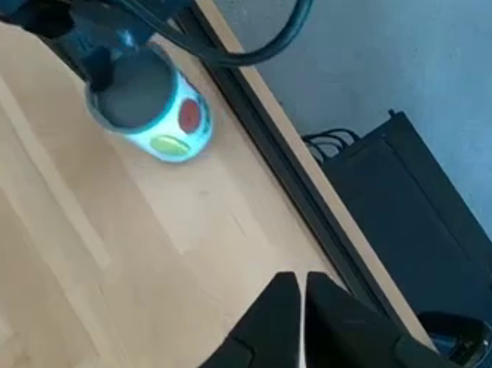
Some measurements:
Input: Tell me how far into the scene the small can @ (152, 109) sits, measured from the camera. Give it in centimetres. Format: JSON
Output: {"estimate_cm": 31.7}
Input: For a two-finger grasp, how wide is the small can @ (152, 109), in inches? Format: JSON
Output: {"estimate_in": 2.2}
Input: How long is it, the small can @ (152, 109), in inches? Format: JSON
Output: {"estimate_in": 3.2}
